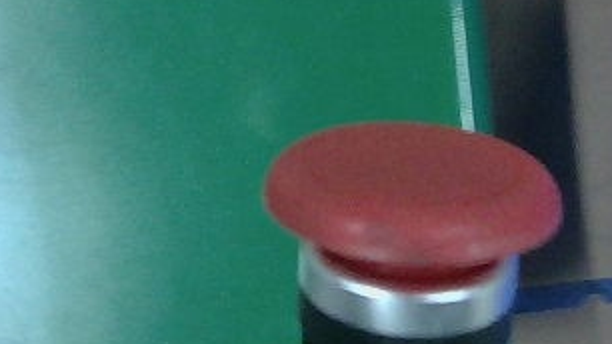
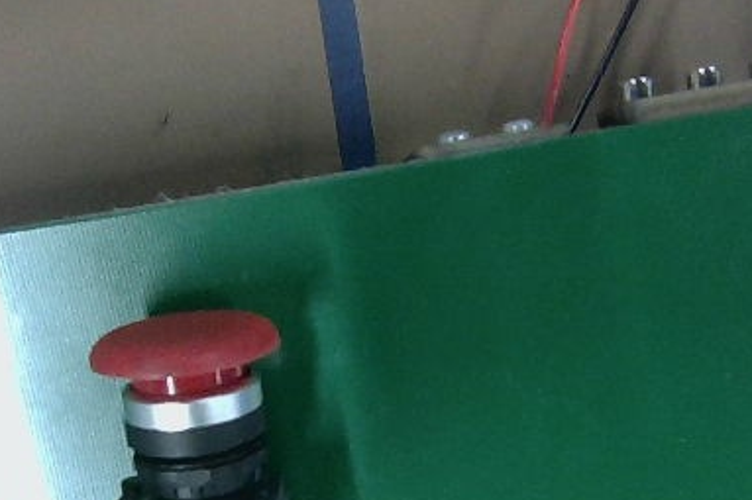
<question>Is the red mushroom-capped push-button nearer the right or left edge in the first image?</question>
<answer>right</answer>
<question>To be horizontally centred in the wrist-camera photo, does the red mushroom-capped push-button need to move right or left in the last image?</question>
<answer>right</answer>
